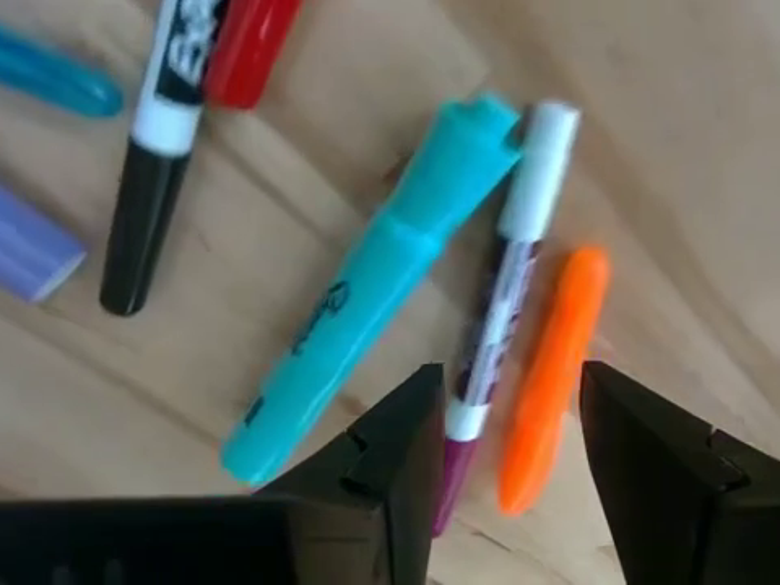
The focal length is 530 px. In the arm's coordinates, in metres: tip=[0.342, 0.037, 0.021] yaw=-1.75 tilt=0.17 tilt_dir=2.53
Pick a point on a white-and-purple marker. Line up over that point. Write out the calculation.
White-and-purple marker: at (499, 301)
Where the gripper would land: (517, 317)
Error right in the image ≈ -0.005 m
Error up in the image ≈ 0.005 m
Image right, in the arm's axes = (cos(yaw), sin(yaw)) = (cos(-1.75), sin(-1.75)) = (-0.178, -0.984)
Image up, in the arm's axes = (-sin(yaw), cos(yaw)) = (0.984, -0.178)
Move = error right * image right + error up * image up = -0.005 * (-0.178, -0.984) + 0.005 * (0.984, -0.178) = (0.006, 0.004) m
Goal = tip + move = (0.342, 0.037) + (0.006, 0.004) = (0.348, 0.041) m
Distance to move = sqrt(0.006^2 + 0.004^2) = 0.007 m
Lined up to begin with (within 0.02 m)? 0.007 < 0.02, so yes
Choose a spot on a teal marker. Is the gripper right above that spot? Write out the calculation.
Teal marker: at (369, 301)
Where the gripper would land: (517, 317)
Error right in the image ≈ -0.034 m
Error up in the image ≈ 0.009 m
Image right, in the arm's axes = (cos(yaw), sin(yaw)) = (cos(-1.75), sin(-1.75)) = (-0.178, -0.984)
Image up, in the arm's axes = (-sin(yaw), cos(yaw)) = (0.984, -0.178)
Move = error right * image right + error up * image up = -0.034 * (-0.178, -0.984) + 0.009 * (0.984, -0.178) = (0.015, 0.032) m
Goal = tip + move = (0.342, 0.037) + (0.015, 0.032) = (0.357, 0.069) m
Distance to move = sqrt(0.015^2 + 0.032^2) = 0.035 m
Lined up (within 0.02 m)? 0.035 >= 0.02, so no
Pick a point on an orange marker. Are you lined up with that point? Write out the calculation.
Orange marker: at (554, 374)
Where the gripper would land: (517, 317)
Error right in the image ≈ 0.011 m
Error up in the image ≈ -0.017 m
Image right, in the arm's axes = (cos(yaw), sin(yaw)) = (cos(-1.75), sin(-1.75)) = (-0.178, -0.984)
Image up, in the arm's axes = (-sin(yaw), cos(yaw)) = (0.984, -0.178)
Move = error right * image right + error up * image up = 0.011 * (-0.178, -0.984) + (-0.017) * (0.984, -0.178) = (-0.019, -0.008) m
Goal = tip + move = (0.342, 0.037) + (-0.019, -0.008) = (0.323, 0.029) m
Distance to move = sqrt((-0.019)^2 + (-0.008)^2) = 0.021 m
Lined up (within 0.02 m)? 0.021 >= 0.02, so no
